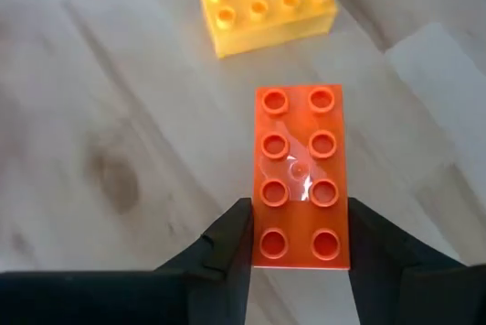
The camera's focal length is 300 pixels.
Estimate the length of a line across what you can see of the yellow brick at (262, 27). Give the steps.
True span ≈ 6.7 cm
Endpoints: (207, 27), (331, 27)
Span in the image = 331 − 207 = 124 px
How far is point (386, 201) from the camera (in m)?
0.150
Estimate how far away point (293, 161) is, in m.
0.099
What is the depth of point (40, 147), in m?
0.141
